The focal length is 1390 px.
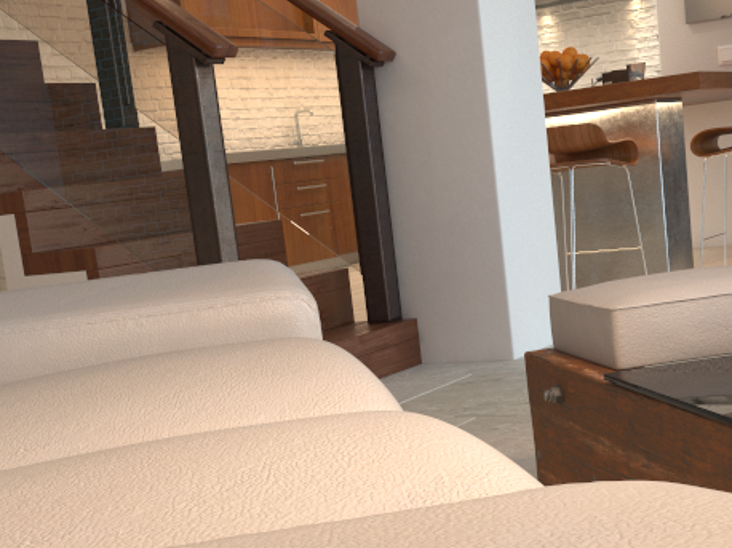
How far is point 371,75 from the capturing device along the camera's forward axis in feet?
15.6

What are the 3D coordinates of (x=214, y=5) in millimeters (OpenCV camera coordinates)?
(-521, -915, 4995)

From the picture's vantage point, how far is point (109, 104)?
4.14 meters

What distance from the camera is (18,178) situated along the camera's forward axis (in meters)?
4.63

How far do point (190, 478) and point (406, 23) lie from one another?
3.79 m

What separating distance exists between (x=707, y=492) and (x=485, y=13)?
411 centimetres

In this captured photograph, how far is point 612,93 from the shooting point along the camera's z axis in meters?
6.13

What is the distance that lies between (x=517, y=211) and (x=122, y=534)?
3.87 m

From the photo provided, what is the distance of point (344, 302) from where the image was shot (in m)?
4.87

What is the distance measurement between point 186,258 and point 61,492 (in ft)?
9.93

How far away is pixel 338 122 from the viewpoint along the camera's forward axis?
480 centimetres

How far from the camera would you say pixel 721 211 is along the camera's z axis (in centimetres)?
847

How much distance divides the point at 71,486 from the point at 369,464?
0.24 m

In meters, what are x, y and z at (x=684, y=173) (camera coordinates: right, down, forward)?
(1.52, -0.47, 6.76)

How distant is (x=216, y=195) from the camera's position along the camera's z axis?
396 centimetres

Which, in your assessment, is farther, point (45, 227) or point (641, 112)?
point (641, 112)

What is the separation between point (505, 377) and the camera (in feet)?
14.0

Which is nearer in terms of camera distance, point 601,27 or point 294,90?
point 294,90

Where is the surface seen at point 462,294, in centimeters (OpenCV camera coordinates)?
(32, 7, 470)

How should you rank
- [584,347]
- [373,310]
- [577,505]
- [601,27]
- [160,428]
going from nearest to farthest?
[577,505] → [160,428] → [584,347] → [373,310] → [601,27]

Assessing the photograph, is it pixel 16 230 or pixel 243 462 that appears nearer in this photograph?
pixel 243 462

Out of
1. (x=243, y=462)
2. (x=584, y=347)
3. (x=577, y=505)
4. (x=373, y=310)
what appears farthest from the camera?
(x=373, y=310)

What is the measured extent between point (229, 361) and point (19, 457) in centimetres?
36
